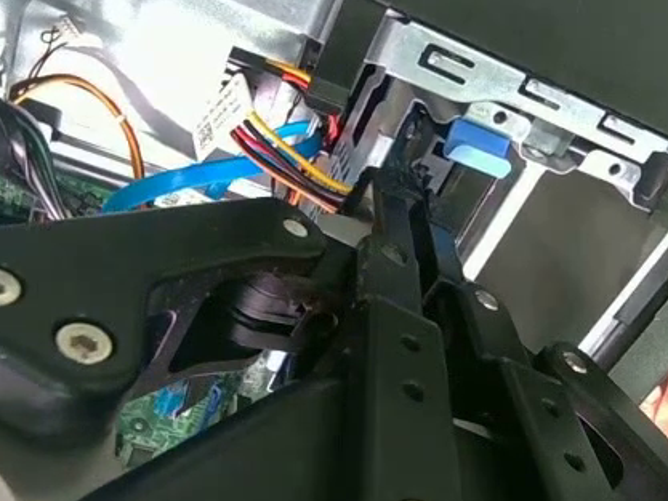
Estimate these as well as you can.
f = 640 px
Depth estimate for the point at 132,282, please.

8.2cm.

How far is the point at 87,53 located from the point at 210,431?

26.5cm.

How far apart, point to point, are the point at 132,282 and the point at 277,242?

3.0cm.

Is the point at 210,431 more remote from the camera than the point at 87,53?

No.

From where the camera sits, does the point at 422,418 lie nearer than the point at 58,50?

Yes.

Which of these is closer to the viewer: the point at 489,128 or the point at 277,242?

The point at 277,242.

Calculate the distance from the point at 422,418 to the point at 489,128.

9.8cm.

